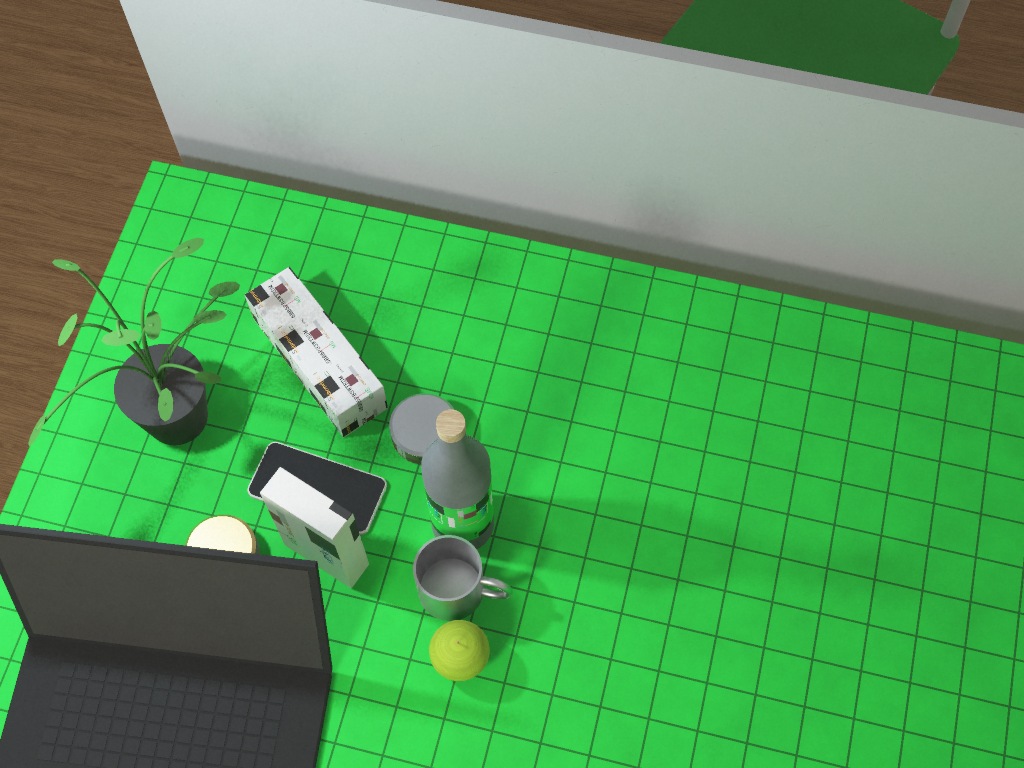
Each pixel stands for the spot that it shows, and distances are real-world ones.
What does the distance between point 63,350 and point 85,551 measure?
136.9 cm

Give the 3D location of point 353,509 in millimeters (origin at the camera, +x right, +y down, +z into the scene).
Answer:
(-192, 152, 1725)

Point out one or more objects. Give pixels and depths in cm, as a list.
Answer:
- box [317, 351]: 175.1 cm
- can [416, 424]: 174.3 cm

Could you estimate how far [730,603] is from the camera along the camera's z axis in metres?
1.68

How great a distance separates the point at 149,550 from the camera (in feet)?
4.87

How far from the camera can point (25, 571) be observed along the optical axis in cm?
154.7

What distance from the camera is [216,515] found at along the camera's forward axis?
1698mm

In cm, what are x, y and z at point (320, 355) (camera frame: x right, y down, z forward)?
(-23.6, -3.5, 174.8)

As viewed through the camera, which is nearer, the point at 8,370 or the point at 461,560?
the point at 461,560

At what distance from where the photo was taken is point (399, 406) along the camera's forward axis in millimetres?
1753

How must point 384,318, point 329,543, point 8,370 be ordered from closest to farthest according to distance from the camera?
1. point 329,543
2. point 384,318
3. point 8,370

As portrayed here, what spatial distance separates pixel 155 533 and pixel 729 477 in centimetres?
70.3

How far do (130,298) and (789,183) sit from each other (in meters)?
0.86

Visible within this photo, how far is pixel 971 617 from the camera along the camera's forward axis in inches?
65.65

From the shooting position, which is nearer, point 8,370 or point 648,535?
point 648,535

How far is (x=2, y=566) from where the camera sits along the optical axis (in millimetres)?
1546

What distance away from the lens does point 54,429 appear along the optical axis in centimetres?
178.3

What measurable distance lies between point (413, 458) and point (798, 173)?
0.59 meters
